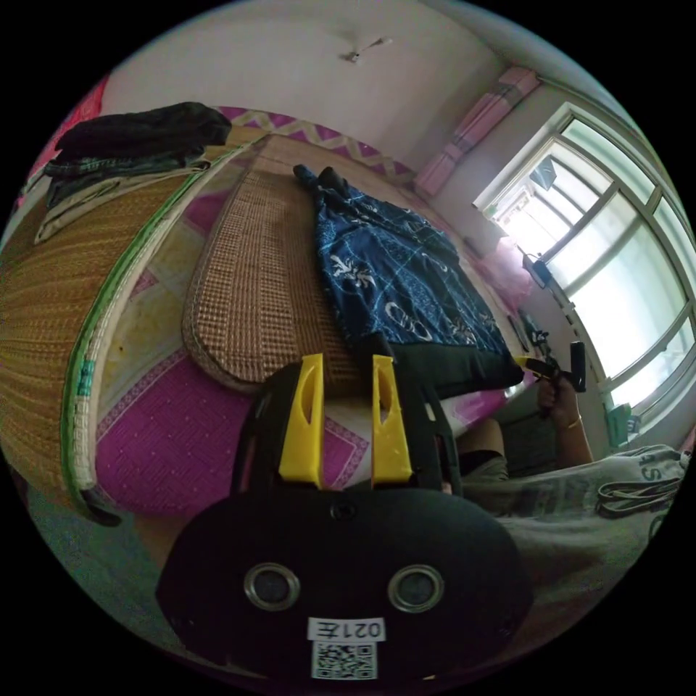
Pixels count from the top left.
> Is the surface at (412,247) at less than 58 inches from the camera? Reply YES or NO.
YES
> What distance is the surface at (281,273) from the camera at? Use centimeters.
28.9 centimeters
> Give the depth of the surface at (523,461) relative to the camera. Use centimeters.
114.6 centimeters
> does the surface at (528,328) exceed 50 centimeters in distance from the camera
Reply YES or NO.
YES
